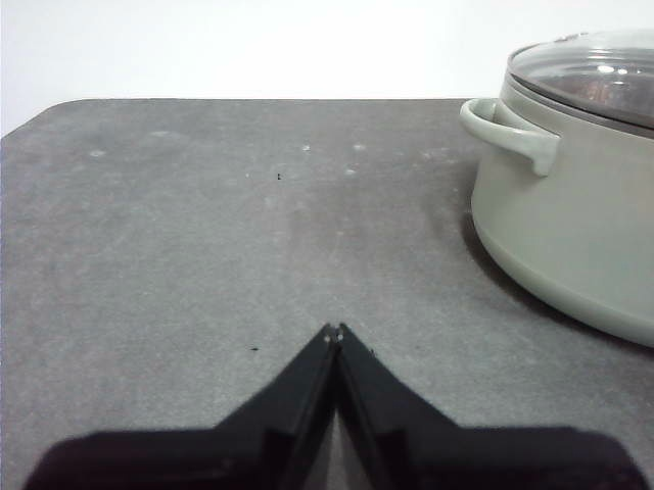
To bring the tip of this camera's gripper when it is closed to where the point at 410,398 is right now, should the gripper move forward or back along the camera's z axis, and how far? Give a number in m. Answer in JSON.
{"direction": "back", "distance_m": 0.044}

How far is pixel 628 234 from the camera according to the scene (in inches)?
9.69

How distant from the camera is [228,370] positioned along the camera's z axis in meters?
0.273

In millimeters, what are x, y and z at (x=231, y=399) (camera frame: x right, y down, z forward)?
(-57, 85, 256)

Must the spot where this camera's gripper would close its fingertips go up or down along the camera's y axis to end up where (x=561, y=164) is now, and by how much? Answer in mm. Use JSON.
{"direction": "up", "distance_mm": 73}

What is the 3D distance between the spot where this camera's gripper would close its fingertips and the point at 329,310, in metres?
0.185

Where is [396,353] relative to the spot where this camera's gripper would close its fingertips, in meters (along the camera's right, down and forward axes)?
(0.038, 0.040, 0.152)

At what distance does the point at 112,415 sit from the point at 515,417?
0.213 m

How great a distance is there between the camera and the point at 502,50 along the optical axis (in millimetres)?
701

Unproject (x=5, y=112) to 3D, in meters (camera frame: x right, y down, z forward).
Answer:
(-0.504, -0.204, 0.712)

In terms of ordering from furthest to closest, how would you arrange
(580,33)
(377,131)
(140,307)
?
(580,33)
(377,131)
(140,307)

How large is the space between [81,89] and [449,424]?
78.6cm

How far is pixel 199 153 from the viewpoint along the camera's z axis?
1.763ft

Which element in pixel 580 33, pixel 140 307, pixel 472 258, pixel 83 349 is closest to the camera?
pixel 83 349

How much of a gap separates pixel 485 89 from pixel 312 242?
495mm

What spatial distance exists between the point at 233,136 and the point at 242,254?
0.267m

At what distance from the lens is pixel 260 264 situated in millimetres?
359

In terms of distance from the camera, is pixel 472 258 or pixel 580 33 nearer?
pixel 472 258

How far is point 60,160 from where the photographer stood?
51.3 centimetres

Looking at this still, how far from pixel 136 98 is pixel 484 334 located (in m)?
0.640

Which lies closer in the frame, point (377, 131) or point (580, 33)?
point (377, 131)

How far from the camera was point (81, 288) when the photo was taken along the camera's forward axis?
1.088 ft

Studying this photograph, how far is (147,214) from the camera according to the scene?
418 mm

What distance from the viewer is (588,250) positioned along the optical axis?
0.266 metres

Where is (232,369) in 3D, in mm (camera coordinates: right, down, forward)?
(-60, 73, 274)

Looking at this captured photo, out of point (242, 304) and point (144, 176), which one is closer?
point (242, 304)

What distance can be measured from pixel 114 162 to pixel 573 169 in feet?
1.485
